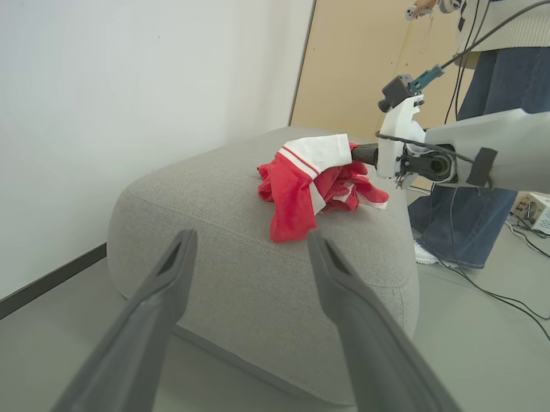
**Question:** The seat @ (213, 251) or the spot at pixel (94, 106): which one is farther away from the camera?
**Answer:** Comparing how far the seat @ (213, 251) and the spot at pixel (94, 106) are from the camera, the farther is the spot at pixel (94, 106).

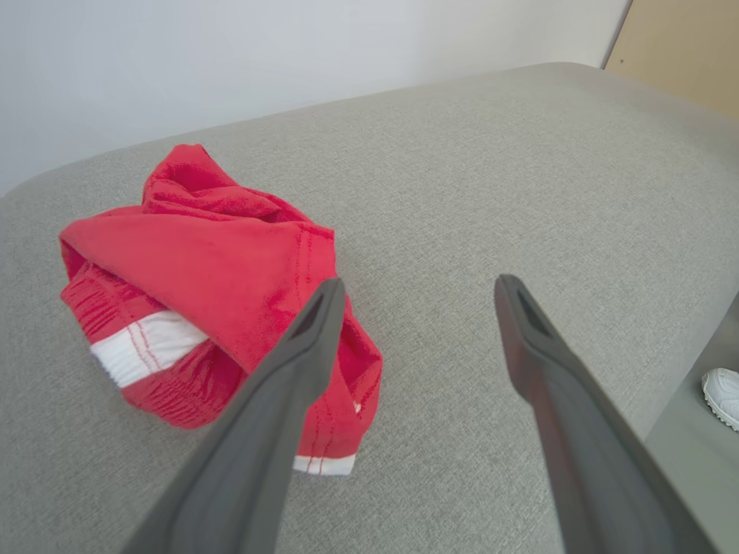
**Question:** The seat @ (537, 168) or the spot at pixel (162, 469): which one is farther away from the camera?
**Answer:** Comparing how far the seat @ (537, 168) and the spot at pixel (162, 469) are from the camera, the farther is the seat @ (537, 168).

